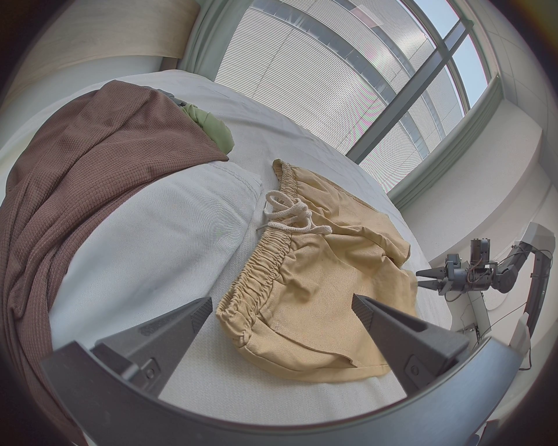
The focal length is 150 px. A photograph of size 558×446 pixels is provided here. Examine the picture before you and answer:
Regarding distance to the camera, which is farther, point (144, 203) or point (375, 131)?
point (375, 131)

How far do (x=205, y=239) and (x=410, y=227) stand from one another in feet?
7.334

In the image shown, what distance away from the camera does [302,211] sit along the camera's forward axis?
7.44 inches

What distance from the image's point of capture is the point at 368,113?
98.2 cm

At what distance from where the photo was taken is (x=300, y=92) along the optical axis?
0.861 meters

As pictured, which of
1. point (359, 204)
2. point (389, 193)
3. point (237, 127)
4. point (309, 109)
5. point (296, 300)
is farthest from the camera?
point (389, 193)

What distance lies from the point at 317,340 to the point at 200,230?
147 millimetres

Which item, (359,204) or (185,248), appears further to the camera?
(359,204)

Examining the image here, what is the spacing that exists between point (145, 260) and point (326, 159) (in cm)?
66.3

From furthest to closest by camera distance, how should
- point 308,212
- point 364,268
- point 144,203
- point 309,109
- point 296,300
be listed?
1. point 309,109
2. point 364,268
3. point 308,212
4. point 296,300
5. point 144,203

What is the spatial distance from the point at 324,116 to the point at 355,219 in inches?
43.15

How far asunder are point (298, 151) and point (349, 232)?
0.340m

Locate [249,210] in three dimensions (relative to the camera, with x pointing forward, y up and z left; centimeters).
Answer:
(18.0, 1.7, 3.6)

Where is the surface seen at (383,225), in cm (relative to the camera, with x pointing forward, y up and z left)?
(37.8, -0.5, -29.5)

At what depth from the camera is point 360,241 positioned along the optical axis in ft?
0.792

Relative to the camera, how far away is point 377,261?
23.7 cm

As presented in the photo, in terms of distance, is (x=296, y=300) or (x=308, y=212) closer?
(x=296, y=300)

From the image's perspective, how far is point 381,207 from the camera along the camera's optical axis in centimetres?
67.7

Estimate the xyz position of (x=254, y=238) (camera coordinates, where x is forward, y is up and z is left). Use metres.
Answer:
(0.177, -0.017, 0.030)

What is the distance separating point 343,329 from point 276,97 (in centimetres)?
126.3

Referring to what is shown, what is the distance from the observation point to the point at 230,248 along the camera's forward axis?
0.142m

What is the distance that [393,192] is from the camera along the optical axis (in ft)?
5.118

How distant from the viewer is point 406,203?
1606 mm
